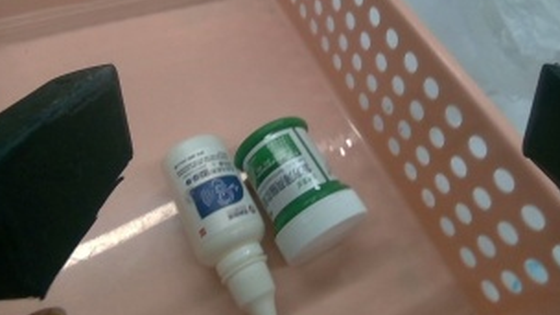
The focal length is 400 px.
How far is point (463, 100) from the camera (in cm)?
15.1
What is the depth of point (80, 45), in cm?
24.0
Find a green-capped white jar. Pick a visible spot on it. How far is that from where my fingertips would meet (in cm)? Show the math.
Where the fingertips would meet: at (325, 86), depth ≈ 10.8 cm
Green-capped white jar: at (301, 186), depth ≈ 16.5 cm
Ahead = object depth − fingertip depth = 16.5 − 10.8 = 5.7 cm
Right of the fingertips ≈ -0.8 cm
Down from the fingertips ≈ 3.9 cm
Distance = √(ahead² + right² + down²) = √(5.7² + (-0.8)² + 3.9²) = 7.0 cm
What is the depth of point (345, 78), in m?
0.225
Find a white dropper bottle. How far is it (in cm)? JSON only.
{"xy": [218, 218], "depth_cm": 16.0}
